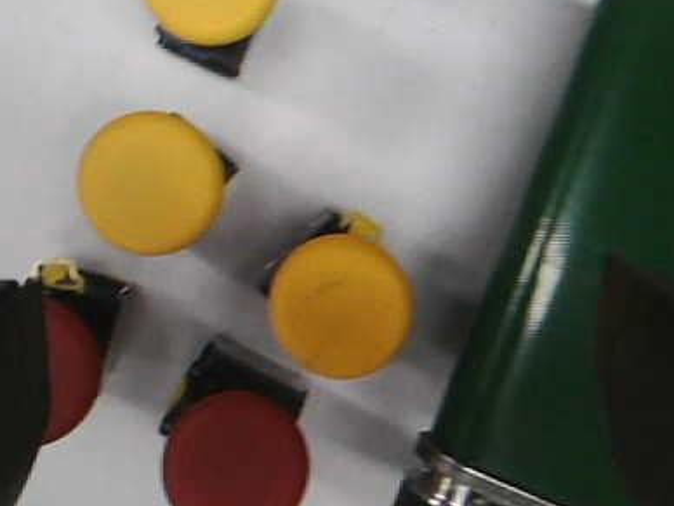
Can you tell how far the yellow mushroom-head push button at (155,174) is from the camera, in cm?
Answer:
22.4
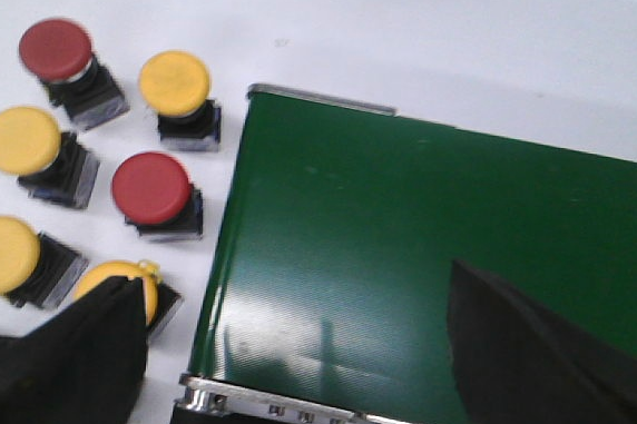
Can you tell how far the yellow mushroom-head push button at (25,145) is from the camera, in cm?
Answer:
27.1
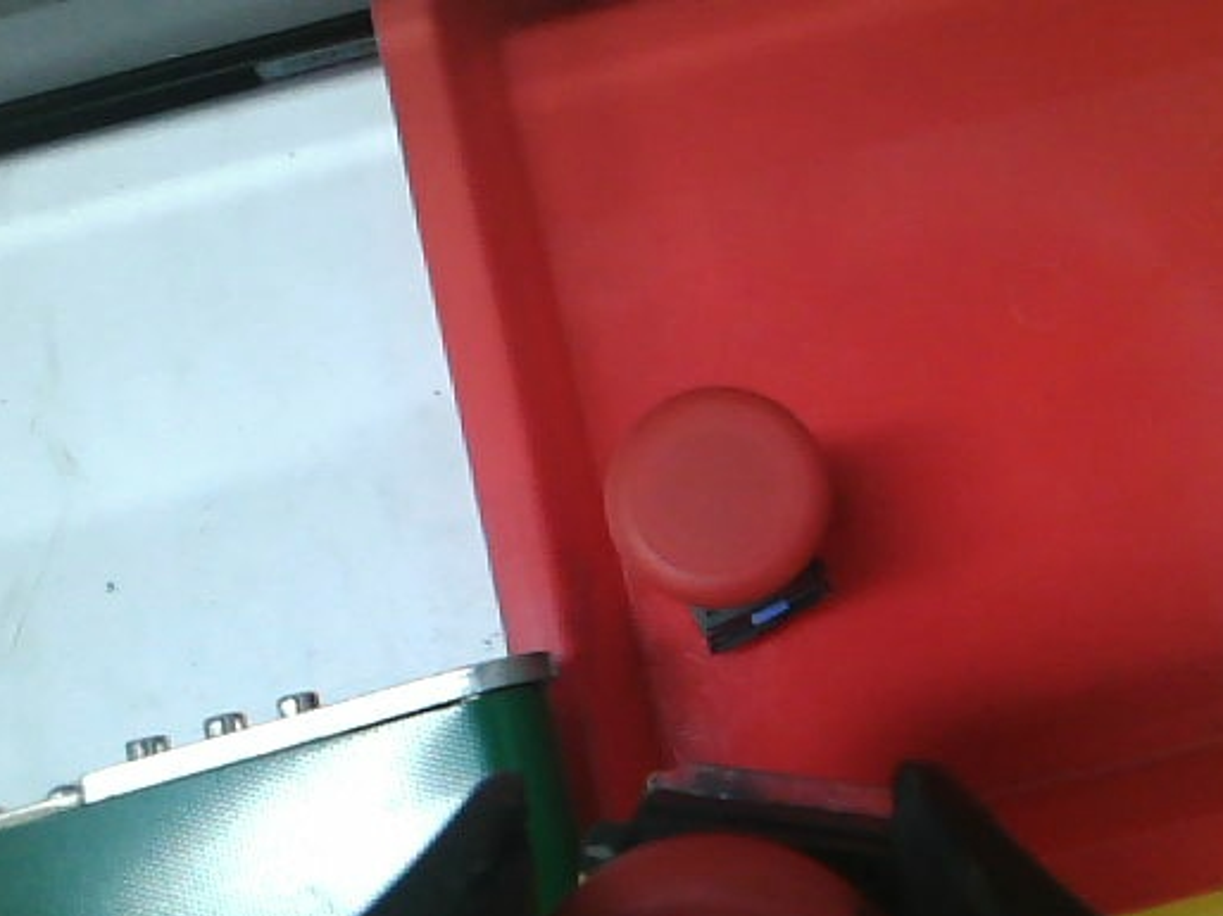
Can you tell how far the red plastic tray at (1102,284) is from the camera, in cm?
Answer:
28.0
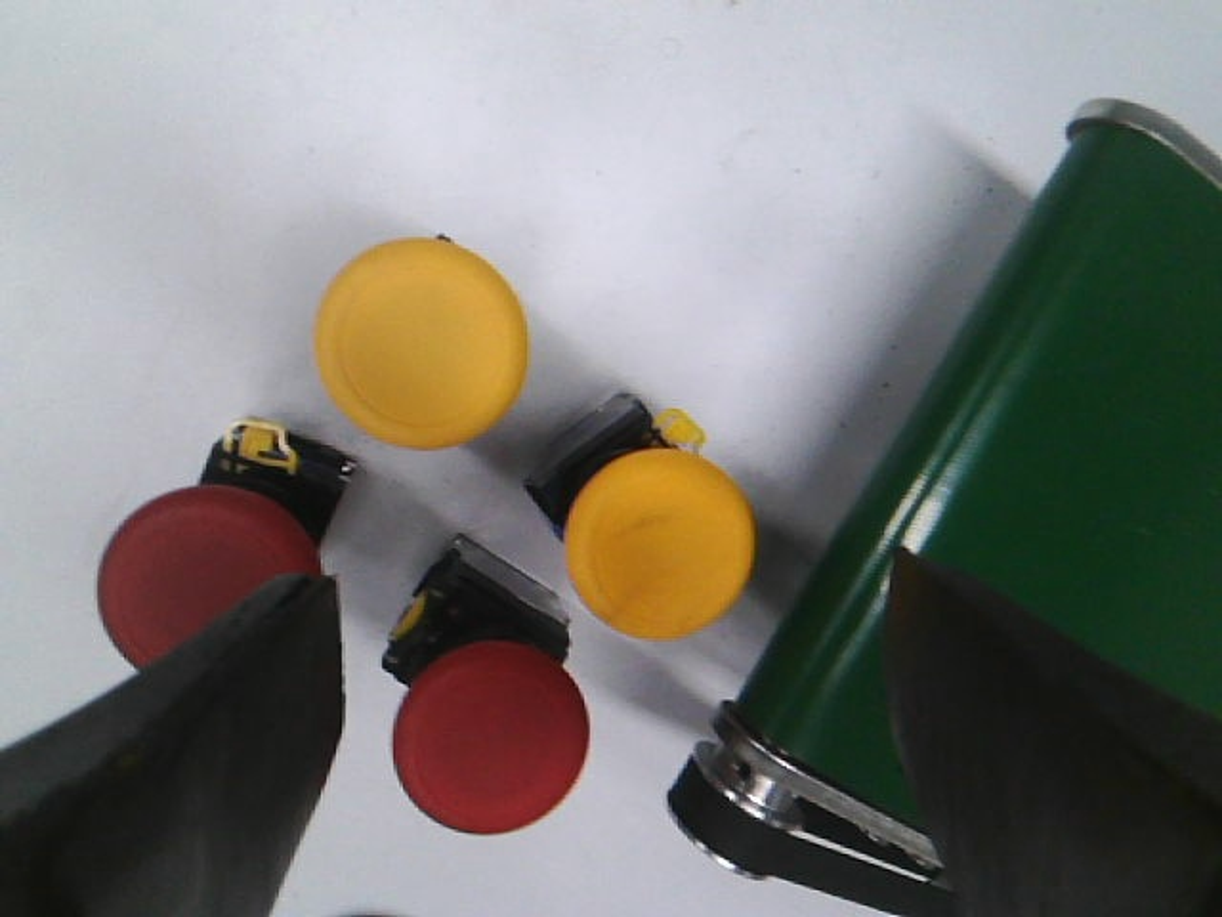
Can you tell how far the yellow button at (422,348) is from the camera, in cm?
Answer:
16.9
